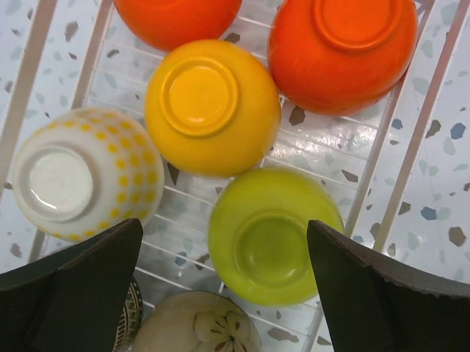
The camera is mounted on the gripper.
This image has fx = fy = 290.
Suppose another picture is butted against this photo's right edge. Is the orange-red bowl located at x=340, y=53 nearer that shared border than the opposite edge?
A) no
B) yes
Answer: B
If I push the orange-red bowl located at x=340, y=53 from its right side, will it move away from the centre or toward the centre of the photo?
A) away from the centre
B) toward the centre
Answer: B
